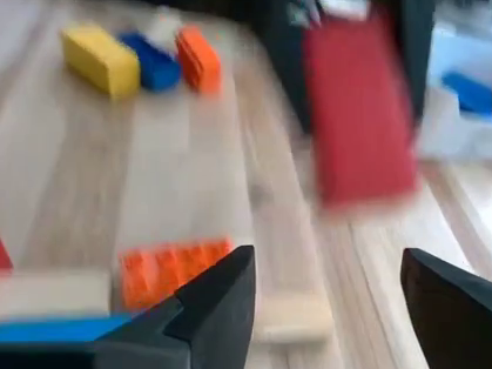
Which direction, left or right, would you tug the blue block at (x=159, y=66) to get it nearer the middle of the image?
right

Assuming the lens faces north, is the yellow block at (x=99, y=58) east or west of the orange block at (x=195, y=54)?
west

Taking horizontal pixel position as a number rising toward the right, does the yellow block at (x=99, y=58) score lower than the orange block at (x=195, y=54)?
yes

